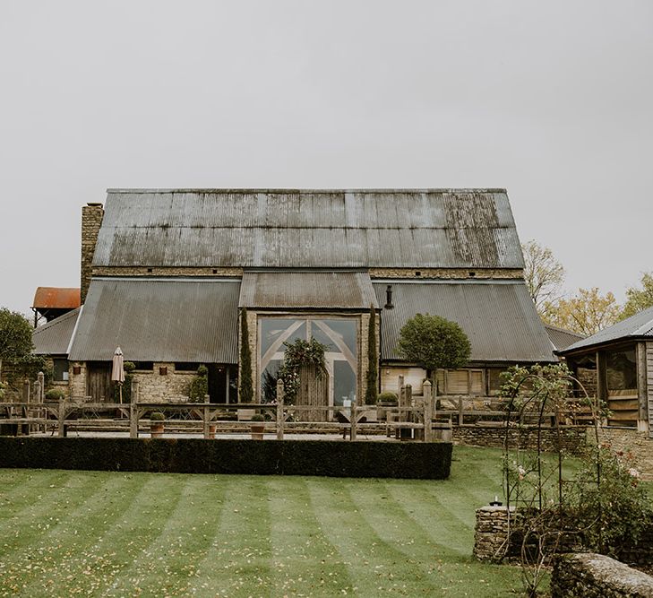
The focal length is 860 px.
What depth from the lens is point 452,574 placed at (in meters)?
10.6

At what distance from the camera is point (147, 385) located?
29234 mm

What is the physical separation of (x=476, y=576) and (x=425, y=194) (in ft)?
88.5

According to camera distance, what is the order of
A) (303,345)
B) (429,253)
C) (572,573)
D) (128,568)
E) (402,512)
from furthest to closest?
(429,253), (303,345), (402,512), (128,568), (572,573)

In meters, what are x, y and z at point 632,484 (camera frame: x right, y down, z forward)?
(3.83, 2.32, 10.73)

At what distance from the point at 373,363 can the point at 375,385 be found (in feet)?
2.34

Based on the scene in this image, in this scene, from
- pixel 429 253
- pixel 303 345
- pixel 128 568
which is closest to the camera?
pixel 128 568

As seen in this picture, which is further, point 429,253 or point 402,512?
point 429,253

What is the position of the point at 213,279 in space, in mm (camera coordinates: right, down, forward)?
(-4343, -758, 33000)

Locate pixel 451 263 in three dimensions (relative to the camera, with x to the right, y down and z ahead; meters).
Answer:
(4.84, -1.39, 33.34)

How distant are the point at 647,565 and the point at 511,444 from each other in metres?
12.5

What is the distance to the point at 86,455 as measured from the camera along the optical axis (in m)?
18.5

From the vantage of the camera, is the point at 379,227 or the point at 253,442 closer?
the point at 253,442

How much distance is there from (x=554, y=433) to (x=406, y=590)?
14.2m

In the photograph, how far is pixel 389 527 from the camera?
44.2 feet

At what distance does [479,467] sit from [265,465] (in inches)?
204

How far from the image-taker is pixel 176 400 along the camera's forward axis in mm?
29094

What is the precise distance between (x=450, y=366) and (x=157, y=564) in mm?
16899

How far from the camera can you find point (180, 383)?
1158 inches

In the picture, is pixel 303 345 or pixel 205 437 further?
pixel 303 345

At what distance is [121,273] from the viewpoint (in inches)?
1296

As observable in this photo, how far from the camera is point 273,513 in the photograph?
1438 centimetres

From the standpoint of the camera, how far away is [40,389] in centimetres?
2167
